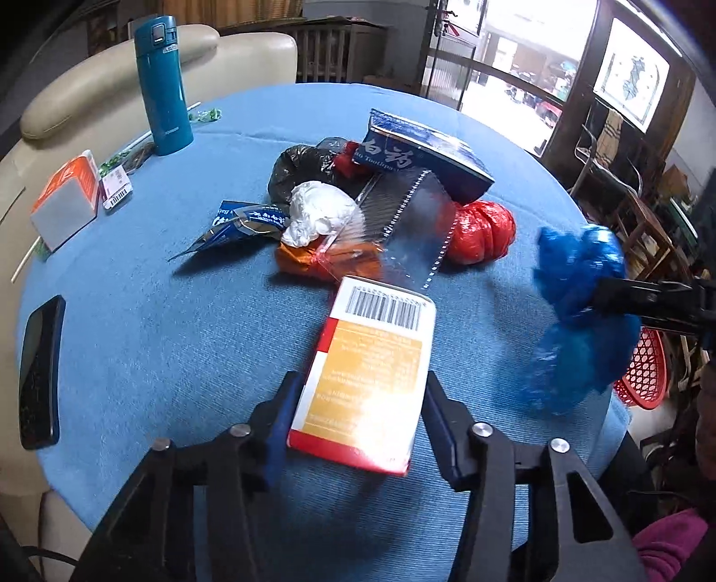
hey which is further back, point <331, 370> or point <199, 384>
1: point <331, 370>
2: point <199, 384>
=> 2
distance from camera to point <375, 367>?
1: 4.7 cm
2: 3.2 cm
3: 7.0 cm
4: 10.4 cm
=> 4
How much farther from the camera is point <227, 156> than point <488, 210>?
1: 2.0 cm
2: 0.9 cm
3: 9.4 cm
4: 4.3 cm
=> 3
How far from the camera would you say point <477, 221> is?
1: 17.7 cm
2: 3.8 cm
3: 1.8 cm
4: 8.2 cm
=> 1
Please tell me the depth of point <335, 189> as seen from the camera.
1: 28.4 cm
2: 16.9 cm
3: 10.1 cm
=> 2
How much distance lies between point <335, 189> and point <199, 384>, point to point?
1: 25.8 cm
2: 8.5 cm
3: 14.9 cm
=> 3
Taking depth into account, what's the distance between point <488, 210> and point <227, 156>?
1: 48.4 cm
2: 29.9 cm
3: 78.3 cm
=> 2
